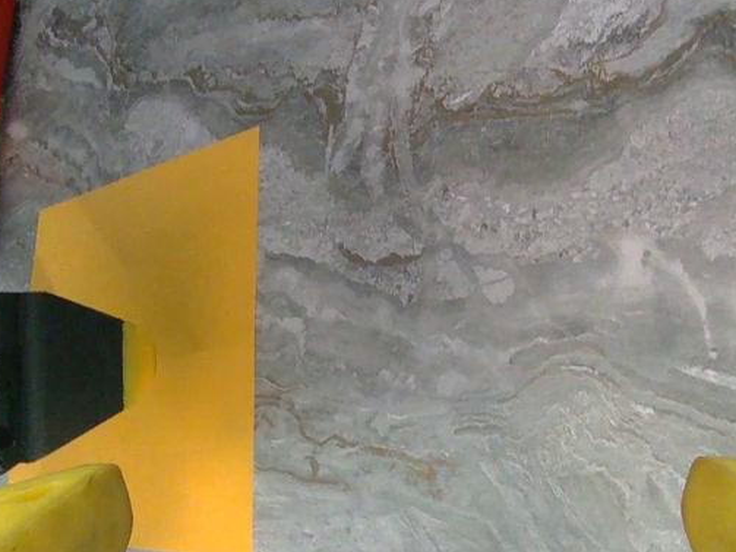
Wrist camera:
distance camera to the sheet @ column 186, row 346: 28 cm
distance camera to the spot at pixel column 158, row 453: 28 cm
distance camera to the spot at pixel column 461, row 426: 20 cm
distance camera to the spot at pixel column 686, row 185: 17 cm
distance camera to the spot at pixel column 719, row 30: 17 cm
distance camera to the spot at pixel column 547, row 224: 19 cm
